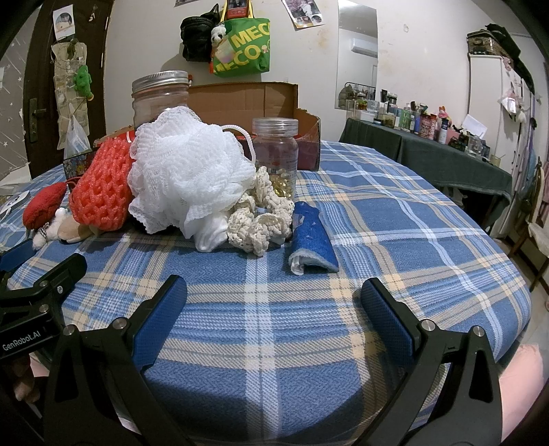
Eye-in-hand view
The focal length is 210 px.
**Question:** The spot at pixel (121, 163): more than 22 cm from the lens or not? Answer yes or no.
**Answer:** No.

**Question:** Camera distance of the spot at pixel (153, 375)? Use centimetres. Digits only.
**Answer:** 6.0

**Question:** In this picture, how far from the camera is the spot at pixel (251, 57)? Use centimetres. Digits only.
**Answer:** 89.2

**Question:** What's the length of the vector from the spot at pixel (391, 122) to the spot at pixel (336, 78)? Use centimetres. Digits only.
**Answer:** 44.9

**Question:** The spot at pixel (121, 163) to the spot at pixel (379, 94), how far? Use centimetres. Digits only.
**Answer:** 154.7

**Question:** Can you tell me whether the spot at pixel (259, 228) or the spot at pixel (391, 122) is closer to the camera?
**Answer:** spot at pixel (259, 228)

